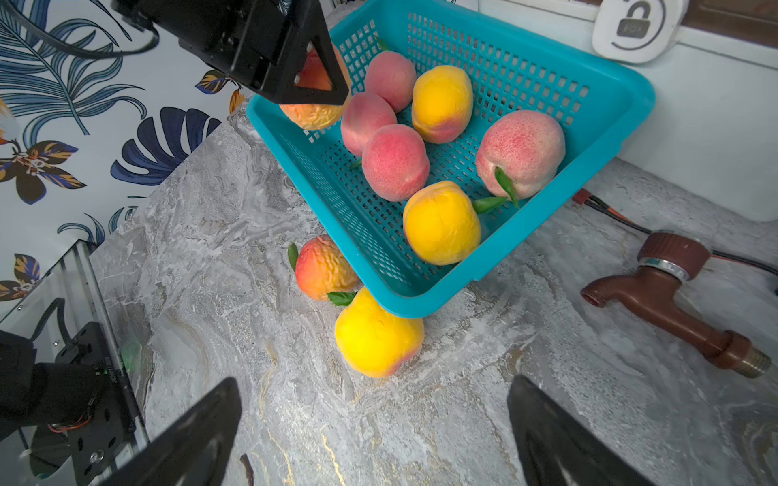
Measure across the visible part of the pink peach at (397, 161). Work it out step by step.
Real size: about 6.9 cm
Edges: (364, 172), (426, 153)
Size in the image = sqrt((426 - 364)^2 + (172 - 153)^2) = 65 px
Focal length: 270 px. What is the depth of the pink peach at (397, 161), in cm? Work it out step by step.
Depth = focal length * real size / size in the image = 270 * 6.9 / 65 = 28.7 cm
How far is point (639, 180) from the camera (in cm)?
27.8
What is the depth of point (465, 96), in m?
0.31
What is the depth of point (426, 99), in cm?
31.3
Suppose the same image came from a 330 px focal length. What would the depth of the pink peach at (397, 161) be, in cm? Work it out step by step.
Depth = focal length * real size / size in the image = 330 * 6.9 / 65 = 35.0 cm
